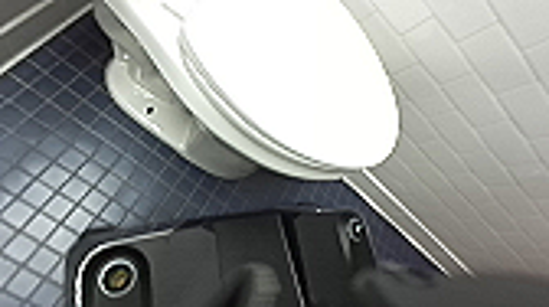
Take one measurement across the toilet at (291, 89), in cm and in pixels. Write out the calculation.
True size ≈ 68.9 cm
Endpoints: (109, 89), (390, 89)
Apparent size = 390 - 109 = 281 px
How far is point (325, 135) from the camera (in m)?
0.49
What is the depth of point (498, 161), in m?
0.79
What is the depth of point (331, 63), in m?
0.54
